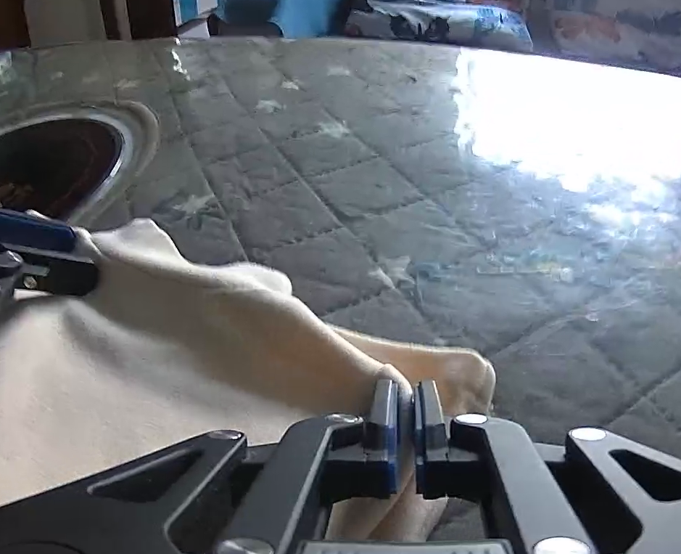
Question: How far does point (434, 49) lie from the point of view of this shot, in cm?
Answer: About 50.4 centimetres from the camera.

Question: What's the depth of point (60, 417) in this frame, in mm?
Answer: Point (60, 417) sits about 173 millimetres away.

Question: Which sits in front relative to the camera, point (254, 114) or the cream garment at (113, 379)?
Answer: Looks like the cream garment at (113, 379).

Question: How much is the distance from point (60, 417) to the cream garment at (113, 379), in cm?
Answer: About 2.7 centimetres, straight-line.

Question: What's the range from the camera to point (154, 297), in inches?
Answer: 8.5 inches or so.

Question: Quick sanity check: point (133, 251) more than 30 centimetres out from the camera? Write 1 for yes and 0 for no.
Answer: 0

